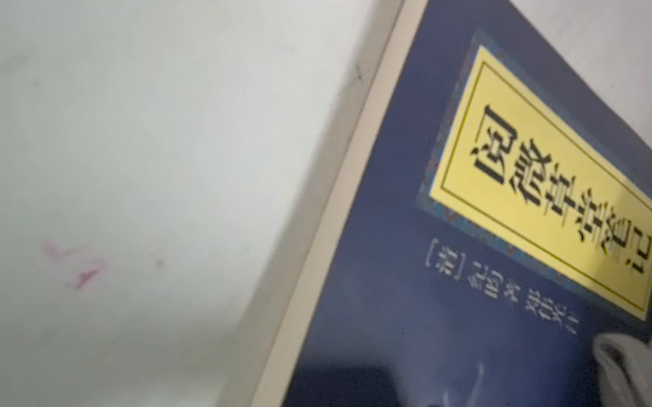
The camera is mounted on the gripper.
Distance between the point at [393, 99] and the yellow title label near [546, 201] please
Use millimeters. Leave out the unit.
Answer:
46
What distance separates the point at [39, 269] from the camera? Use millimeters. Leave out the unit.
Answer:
76
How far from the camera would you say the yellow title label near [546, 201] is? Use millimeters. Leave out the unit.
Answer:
115
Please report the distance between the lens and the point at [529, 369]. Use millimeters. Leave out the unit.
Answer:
118
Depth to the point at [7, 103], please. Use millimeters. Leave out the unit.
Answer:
71
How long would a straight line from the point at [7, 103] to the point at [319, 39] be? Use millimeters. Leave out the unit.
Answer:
44
